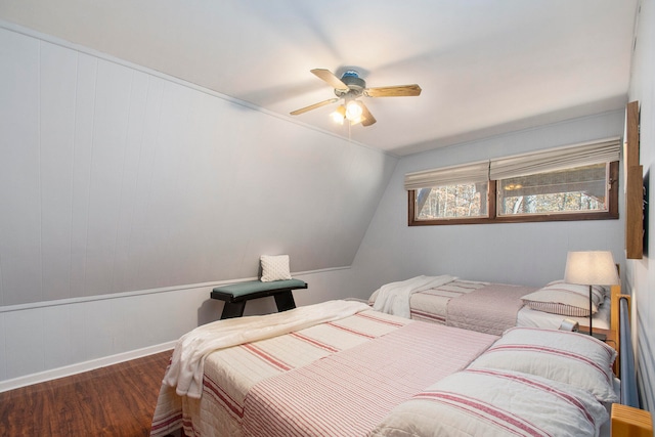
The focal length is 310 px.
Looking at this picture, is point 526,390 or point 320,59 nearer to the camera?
point 526,390

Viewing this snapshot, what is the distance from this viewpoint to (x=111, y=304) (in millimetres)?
2955

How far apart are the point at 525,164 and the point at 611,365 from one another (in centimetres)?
267

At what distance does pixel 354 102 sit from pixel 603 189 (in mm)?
2837

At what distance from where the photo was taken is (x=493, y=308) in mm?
2521

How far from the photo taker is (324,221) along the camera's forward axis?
4.30 meters

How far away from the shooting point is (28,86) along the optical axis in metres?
1.84

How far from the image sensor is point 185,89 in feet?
7.66

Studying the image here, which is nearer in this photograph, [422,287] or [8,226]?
[8,226]

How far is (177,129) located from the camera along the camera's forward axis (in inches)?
96.8

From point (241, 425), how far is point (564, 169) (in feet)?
12.5

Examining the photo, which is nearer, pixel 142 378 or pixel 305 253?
pixel 142 378

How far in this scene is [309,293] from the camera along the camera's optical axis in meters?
4.62

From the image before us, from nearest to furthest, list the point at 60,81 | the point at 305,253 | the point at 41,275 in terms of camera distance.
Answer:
the point at 60,81 < the point at 41,275 < the point at 305,253

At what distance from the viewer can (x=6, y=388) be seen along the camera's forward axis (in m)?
2.42

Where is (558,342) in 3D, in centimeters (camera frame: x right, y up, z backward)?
(94, -50, -125)

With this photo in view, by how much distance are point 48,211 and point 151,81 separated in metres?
1.22

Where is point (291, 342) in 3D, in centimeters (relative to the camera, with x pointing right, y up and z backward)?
(-21, -72, -179)

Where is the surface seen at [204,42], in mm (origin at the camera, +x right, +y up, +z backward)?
(-746, 1065, -1862)

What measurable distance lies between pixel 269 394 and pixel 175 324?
2.59 metres

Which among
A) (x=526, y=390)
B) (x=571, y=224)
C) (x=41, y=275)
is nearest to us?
(x=526, y=390)

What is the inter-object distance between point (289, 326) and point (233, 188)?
1684 mm

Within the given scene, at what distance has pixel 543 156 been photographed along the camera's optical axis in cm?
329
